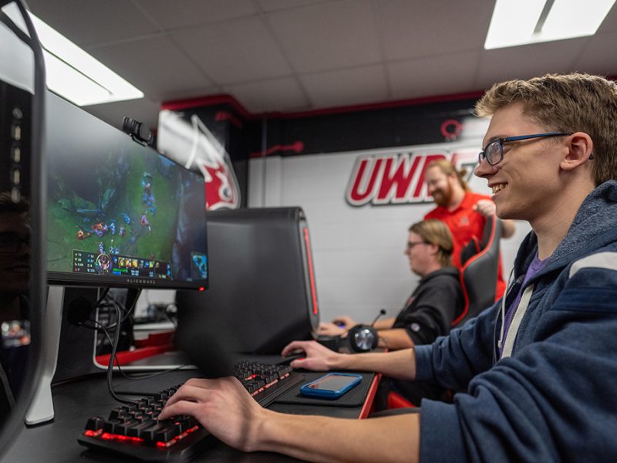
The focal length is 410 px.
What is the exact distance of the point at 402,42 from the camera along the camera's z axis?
2.74 m

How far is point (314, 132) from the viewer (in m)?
3.77

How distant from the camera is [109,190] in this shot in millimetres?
793

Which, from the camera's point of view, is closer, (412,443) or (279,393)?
(412,443)

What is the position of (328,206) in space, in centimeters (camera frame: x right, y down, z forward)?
(18, -23, 369)

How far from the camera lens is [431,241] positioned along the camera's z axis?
2.10 metres

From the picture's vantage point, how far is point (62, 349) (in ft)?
2.84

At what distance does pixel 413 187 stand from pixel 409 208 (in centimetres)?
19

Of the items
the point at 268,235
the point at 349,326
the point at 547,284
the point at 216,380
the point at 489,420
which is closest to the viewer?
the point at 489,420

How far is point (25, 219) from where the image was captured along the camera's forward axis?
0.36 metres

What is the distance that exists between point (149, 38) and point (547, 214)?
278 centimetres

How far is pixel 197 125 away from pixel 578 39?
117 inches

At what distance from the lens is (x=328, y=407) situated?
66 cm

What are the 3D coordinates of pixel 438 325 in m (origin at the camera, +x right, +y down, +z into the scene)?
(0.52, 0.37, 1.60)

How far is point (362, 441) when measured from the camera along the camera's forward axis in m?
0.48

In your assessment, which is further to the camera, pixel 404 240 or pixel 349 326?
pixel 404 240

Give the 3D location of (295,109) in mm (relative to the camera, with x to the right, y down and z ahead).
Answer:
(-115, -1128, 3750)

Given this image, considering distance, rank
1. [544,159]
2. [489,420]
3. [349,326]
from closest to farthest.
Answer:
1. [489,420]
2. [544,159]
3. [349,326]

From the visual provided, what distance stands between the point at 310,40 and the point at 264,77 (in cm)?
61

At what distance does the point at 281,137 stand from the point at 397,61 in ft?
4.36

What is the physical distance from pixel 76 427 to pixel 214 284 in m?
0.64

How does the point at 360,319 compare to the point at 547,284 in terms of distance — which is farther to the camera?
the point at 360,319

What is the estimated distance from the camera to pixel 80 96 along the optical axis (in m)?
3.52
